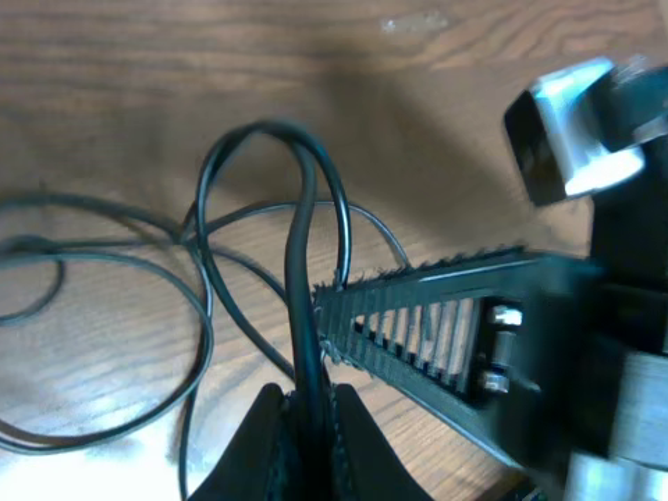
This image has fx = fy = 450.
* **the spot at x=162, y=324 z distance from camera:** 276mm
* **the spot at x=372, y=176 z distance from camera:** 374mm
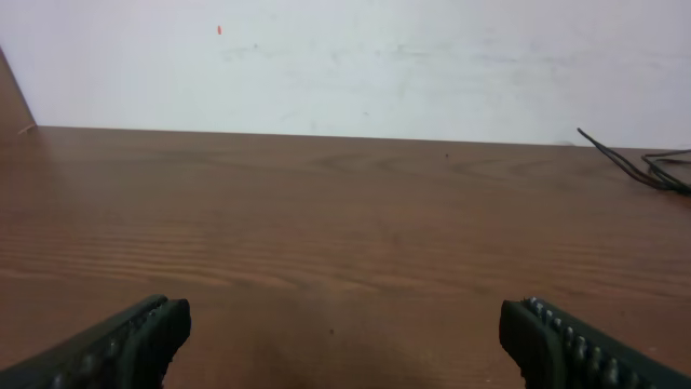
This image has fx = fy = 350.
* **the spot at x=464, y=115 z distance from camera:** 597mm
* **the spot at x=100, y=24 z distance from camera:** 517mm
